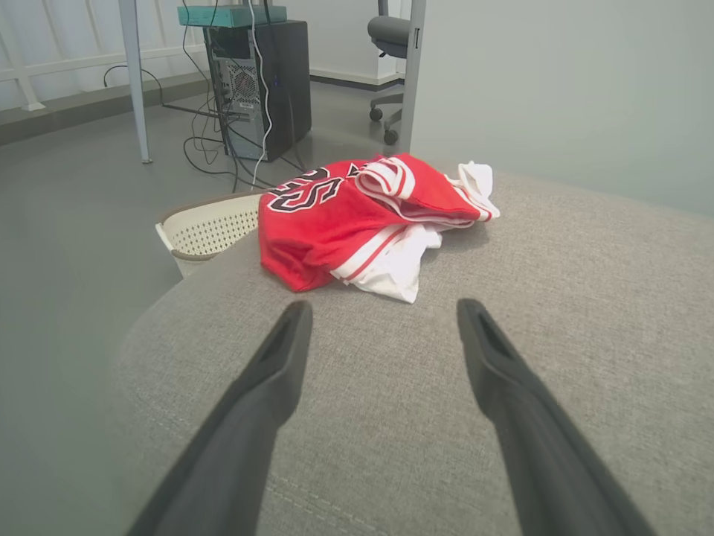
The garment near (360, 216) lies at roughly 28.7 cm from the camera.
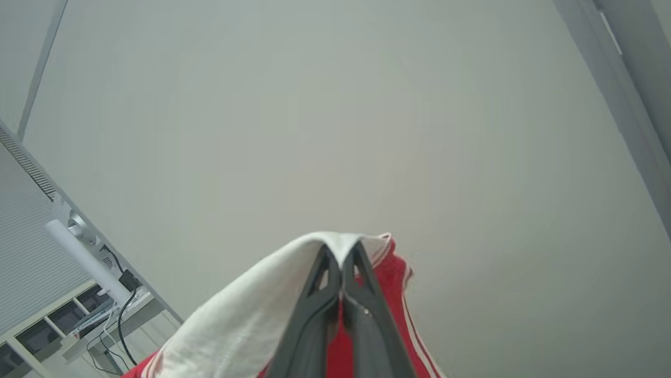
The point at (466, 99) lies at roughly 38.5 cm from the camera.
